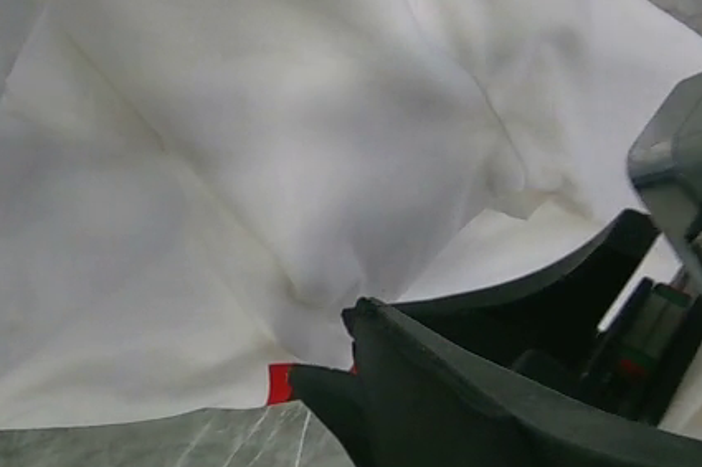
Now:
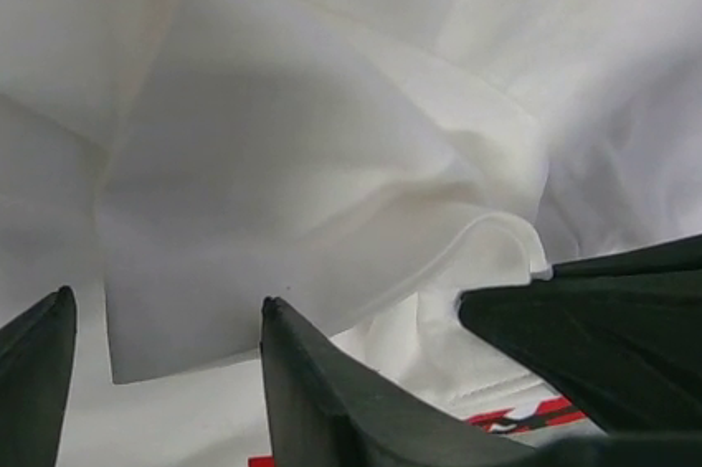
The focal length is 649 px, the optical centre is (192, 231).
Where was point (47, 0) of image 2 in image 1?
[141, 1]
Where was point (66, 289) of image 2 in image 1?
on the gripper
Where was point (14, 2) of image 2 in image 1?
[121, 2]
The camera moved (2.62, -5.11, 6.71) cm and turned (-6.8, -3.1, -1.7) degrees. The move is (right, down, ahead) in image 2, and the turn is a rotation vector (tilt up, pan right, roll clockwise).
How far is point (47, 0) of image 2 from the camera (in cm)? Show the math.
Match in image 1: (141, 1)
Lens distortion: small
Corrected for the turn = (141, 1) rotated by (6.8, 3.1, 1.7) degrees = (183, -90)
Disparity in x = 183 − 47 = 136 px
Pixels from centre = 183 − 192 = -9 px
Depth = (focal length × move right − pixels from centre × move ahead) / disparity = (649 × 2.62 − (-9) × 6.71) / 136 = (1700.38 − (-60.39)) / 136 = 1760.77 / 136 = 12.9 cm
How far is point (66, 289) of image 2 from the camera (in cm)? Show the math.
Match in image 1: it moves with the camera, so can't triangulate
Depth ≈ 14.9 cm
